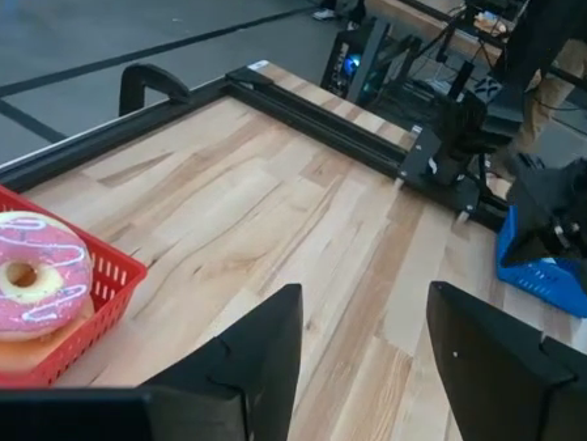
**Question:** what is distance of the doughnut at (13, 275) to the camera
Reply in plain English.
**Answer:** By my estimate, the doughnut at (13, 275) is 27.9 cm from the camera.

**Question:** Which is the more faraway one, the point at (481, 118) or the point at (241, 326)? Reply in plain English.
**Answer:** In terms of distance to the camera, between the point at (481, 118) and the point at (241, 326) the larger belongs to the point at (481, 118).

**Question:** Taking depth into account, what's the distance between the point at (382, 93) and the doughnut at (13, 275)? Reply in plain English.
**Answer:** The estimated distance from the doughnut at (13, 275) to the point at (382, 93) is 269.9 cm.

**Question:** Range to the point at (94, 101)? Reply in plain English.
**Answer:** In this image, the depth of the point at (94, 101) is roughly 216.7 cm.

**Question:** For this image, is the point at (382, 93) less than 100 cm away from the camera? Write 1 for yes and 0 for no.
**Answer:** 0

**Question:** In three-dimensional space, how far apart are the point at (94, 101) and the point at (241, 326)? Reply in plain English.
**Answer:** The point at (241, 326) lies at a distance from the point at (94, 101) of about 237.5 cm.

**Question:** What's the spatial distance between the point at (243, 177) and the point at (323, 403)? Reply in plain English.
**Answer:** The distance of the point at (243, 177) from the point at (323, 403) is about 30.1 cm.

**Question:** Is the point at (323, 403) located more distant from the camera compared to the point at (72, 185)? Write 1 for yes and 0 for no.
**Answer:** 0

